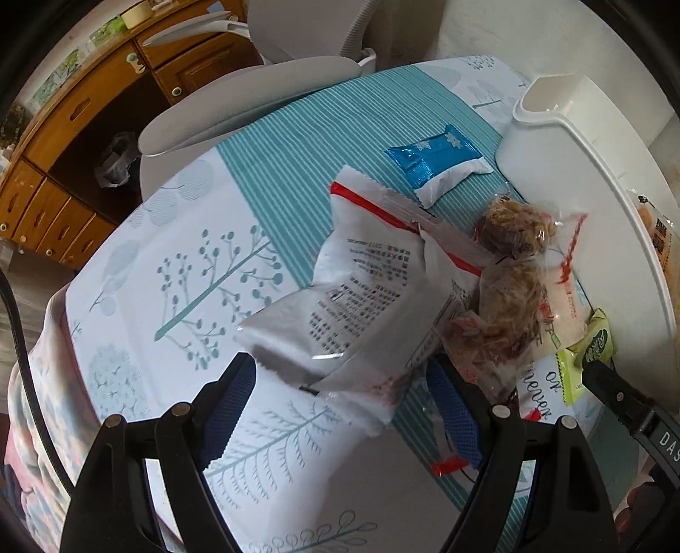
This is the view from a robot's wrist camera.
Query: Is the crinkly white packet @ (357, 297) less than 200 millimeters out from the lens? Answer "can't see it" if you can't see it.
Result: Yes
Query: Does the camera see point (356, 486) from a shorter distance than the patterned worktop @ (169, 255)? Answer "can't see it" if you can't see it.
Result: Yes
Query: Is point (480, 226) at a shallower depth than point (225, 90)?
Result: Yes
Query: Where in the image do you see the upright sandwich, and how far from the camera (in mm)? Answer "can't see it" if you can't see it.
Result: can't see it
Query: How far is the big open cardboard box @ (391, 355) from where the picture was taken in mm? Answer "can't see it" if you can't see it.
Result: can't see it
